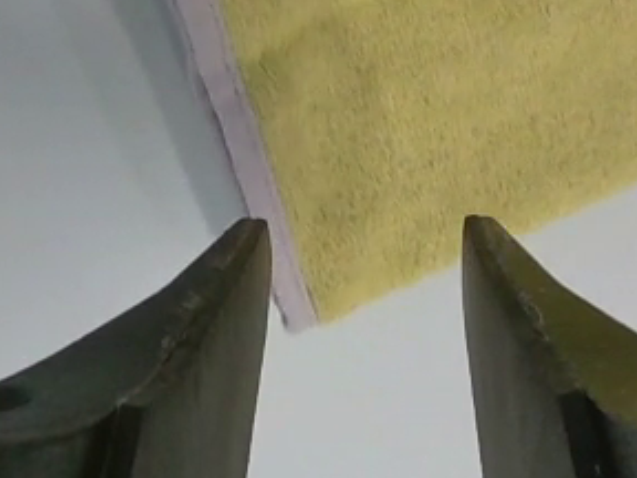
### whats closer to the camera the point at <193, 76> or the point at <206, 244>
the point at <193, 76>

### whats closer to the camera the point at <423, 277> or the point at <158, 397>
the point at <158, 397>

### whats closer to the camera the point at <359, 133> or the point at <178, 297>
the point at <178, 297>

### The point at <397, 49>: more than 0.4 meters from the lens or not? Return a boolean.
false

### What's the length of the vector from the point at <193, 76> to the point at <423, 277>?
approx. 0.081 meters

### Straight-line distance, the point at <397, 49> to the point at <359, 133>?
approx. 0.021 meters

